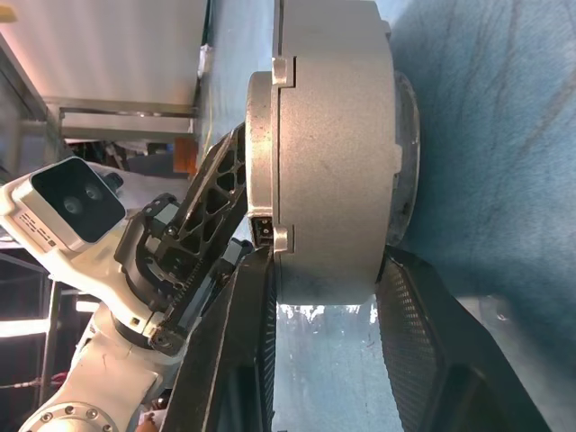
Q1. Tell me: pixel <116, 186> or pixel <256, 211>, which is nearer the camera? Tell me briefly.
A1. That's pixel <256, 211>.

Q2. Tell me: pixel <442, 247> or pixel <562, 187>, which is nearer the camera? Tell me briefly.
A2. That's pixel <562, 187>.

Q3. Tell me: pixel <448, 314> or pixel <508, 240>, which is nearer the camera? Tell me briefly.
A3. That's pixel <448, 314>.

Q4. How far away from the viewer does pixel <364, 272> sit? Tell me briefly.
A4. I'd say 8.5 cm.

